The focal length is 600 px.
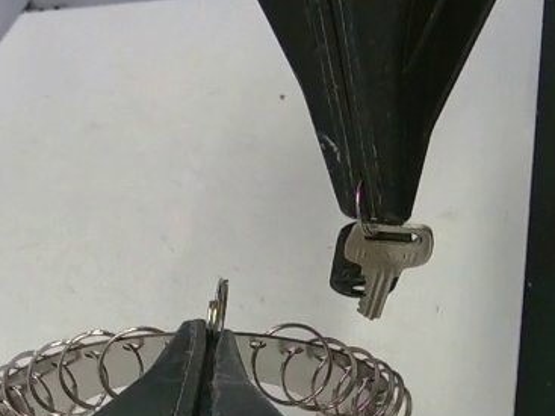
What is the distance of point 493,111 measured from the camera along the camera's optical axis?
56.0 cm

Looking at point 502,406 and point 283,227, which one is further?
point 283,227

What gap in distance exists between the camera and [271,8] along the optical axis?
156mm

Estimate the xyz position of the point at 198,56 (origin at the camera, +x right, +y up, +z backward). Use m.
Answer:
(-0.094, 0.177, -0.718)

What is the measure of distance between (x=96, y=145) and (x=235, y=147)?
0.168m

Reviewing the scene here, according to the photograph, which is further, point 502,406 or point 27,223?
point 27,223

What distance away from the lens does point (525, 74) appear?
0.580m

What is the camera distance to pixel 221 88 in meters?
0.670

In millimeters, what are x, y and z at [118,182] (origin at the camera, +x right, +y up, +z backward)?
(-165, 26, -612)

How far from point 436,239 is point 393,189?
1.112 feet

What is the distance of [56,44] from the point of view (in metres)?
0.817

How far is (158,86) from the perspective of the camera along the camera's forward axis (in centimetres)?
69.9

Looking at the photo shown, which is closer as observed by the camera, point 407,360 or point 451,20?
point 451,20

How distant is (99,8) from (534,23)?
22.14 inches

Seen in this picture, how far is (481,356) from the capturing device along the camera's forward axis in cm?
41.7

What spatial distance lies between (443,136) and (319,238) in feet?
0.489

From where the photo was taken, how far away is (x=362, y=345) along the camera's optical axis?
440 millimetres

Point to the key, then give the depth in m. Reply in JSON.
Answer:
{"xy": [381, 257], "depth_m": 0.175}
